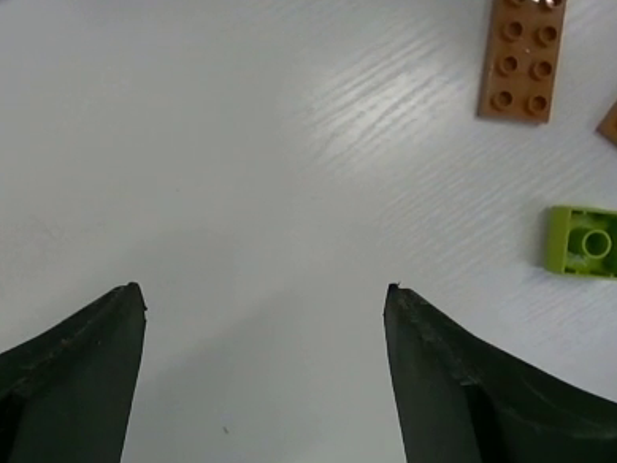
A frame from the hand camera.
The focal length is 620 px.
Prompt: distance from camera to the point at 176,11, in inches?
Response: Approximately 11 inches

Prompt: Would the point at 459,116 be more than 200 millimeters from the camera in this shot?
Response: Yes

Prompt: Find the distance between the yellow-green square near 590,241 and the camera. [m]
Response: Approximately 0.30 meters

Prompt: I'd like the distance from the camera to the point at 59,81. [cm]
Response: Approximately 29 centimeters

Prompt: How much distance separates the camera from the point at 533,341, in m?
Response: Approximately 0.31 meters

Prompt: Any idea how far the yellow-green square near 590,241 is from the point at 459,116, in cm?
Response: Approximately 9 centimeters

